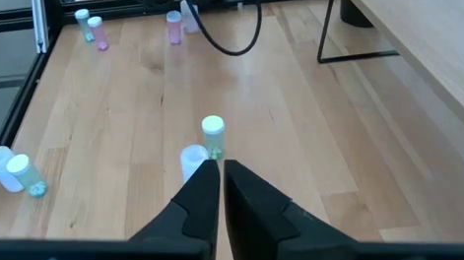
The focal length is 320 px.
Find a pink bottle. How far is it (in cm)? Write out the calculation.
Location: (95, 22)
Endpoints: (93, 16), (104, 49)
Size in the image = √((104 - 93)² + (49 - 16)²) = 35 px
True size ≈ 6.8 cm
Distance from the camera = focal length · true size / size in the image = 320 · 6.8 / 35 = 62.2 cm
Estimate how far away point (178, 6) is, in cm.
72.6
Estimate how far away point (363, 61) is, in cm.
54.6
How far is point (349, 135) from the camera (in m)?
0.439
